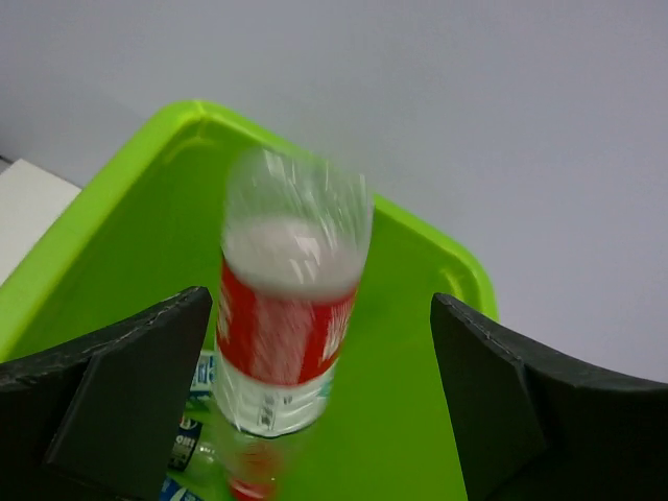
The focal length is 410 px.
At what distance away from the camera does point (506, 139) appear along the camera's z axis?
1.393ft

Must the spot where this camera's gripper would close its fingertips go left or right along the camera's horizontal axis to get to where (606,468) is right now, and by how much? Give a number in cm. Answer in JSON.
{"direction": "right", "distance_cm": 4.5}

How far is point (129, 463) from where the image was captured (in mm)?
95

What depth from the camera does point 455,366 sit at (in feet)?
0.387

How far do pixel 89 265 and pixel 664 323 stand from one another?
0.715m

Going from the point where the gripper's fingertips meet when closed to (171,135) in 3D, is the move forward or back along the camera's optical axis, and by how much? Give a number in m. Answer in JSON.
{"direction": "forward", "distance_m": 0.111}

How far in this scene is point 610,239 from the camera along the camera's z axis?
1.620ft

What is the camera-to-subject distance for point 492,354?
0.091 metres

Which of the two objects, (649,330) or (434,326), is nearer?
(434,326)

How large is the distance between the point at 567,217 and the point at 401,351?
0.267m

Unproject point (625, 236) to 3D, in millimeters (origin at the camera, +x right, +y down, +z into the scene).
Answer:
(349, -21, 486)

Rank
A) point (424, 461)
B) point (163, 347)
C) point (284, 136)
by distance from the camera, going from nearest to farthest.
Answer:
point (163, 347), point (424, 461), point (284, 136)

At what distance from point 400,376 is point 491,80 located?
29.1 cm

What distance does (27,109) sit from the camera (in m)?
0.516

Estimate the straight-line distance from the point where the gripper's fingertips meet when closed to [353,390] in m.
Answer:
0.317

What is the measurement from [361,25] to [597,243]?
1.255 ft

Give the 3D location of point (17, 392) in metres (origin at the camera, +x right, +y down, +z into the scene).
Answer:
(-0.048, 0.021, 0.061)

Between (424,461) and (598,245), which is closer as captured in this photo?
(424,461)

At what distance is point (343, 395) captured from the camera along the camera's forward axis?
0.451 meters

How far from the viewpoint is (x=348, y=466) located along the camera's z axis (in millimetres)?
388

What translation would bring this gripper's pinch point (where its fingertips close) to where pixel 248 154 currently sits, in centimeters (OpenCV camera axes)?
(-5.8, -9.1, 15.8)

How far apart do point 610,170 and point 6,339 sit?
0.514m

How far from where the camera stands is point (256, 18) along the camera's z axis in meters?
0.383

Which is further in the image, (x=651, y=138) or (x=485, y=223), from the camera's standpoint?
(x=485, y=223)

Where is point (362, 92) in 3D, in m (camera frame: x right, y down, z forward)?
(0.029, -0.165, 0.418)

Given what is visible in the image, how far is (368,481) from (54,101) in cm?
55.5

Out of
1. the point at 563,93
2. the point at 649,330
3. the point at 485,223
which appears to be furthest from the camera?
the point at 649,330
